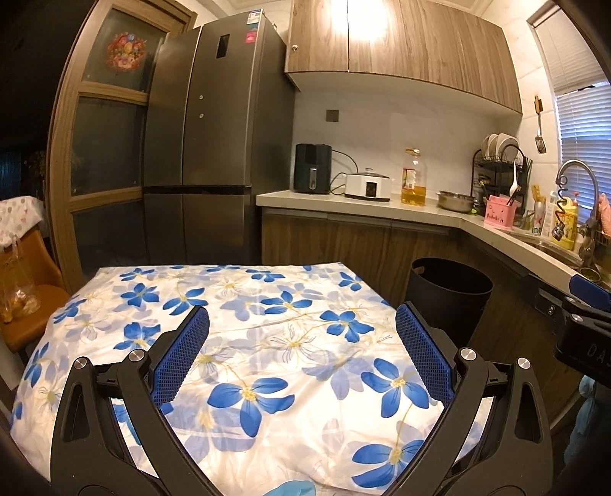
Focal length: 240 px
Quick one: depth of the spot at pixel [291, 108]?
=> 1360 millimeters
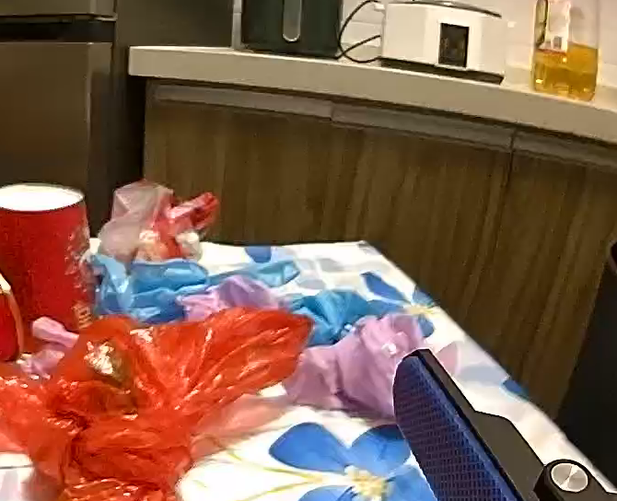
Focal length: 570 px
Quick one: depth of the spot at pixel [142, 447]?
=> 169 millimeters
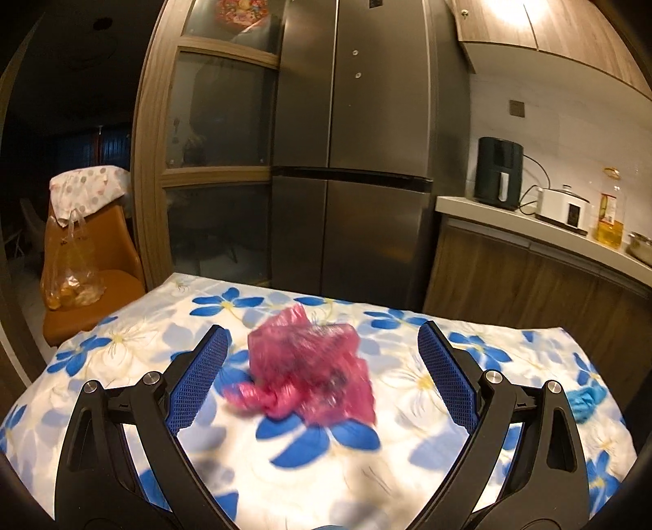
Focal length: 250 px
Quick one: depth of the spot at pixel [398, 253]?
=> 739 millimeters
